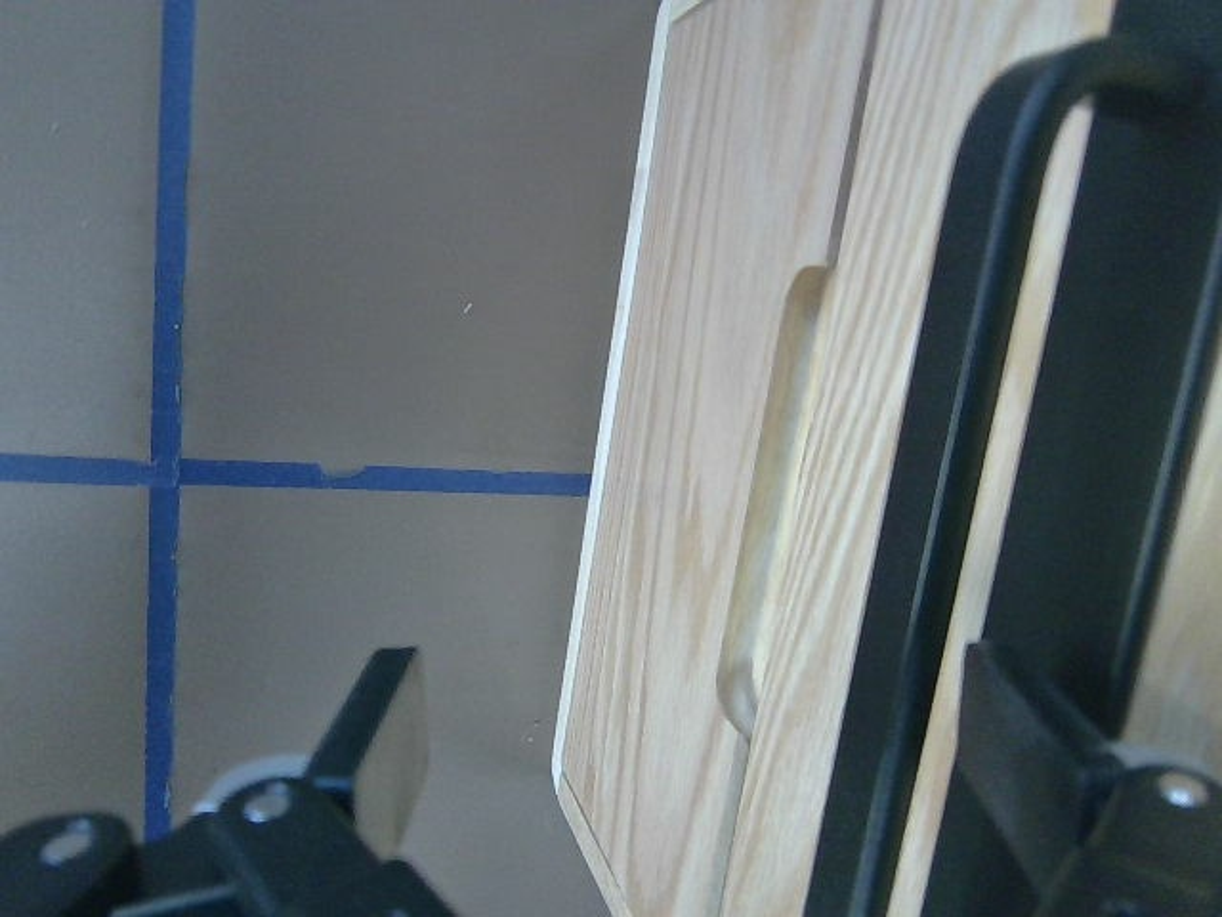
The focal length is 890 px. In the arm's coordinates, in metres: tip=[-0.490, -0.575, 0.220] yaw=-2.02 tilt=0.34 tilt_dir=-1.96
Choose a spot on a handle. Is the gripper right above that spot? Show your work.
Handle: pixel (1131, 81)
Going straight down, the gripper lands at: (485, 459)
Error right in the image ~ 0.056 m
Error up in the image ~ 0.096 m
Image right, in the arm's axes = (cos(yaw), sin(yaw)) = (cos(-2.02), sin(-2.02)) = (-0.434, -0.901)
Image up, in the arm's axes = (-sin(yaw), cos(yaw)) = (0.901, -0.434)
Move = error right * image right + error up * image up = 0.056 * (-0.434, -0.901) + 0.096 * (0.901, -0.434) = (0.062, -0.092) m
Target = tip + move = (-0.490, -0.575) + (0.062, -0.092) = (-0.428, -0.667) m
Length of the move = sqrt(0.062**2 + (-0.092)**2) = 0.111 m
Lined up (within 0.02 m)? 0.111 >= 0.02, so no
